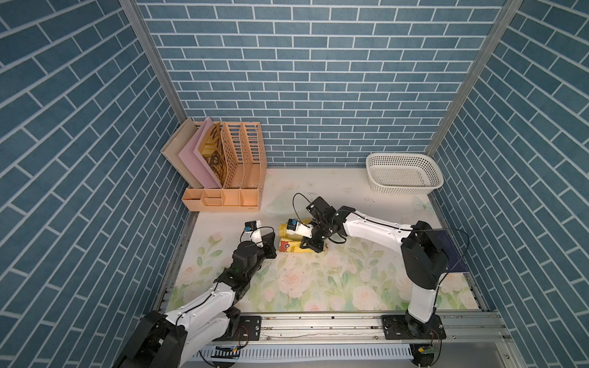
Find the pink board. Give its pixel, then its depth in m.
(190, 154), 0.922 m
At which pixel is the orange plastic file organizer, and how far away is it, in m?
(244, 188), 1.083 m
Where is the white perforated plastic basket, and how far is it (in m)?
(389, 174), 1.200 m
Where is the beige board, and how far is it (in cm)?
(171, 150), 88.3 cm
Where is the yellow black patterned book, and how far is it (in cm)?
(212, 148), 100.6 cm
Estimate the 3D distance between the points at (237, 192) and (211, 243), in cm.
24.2
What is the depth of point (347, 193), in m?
1.127
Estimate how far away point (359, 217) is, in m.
0.617
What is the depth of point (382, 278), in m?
0.863
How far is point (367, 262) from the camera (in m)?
0.903
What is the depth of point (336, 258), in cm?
91.0
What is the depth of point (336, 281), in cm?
85.6
